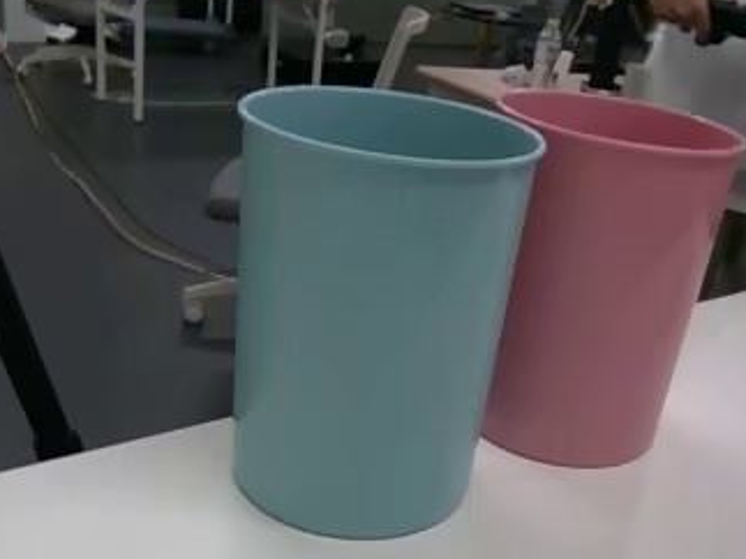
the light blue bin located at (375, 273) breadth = 130 mm
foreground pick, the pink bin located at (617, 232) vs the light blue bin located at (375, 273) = the light blue bin
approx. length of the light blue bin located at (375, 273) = 246 mm
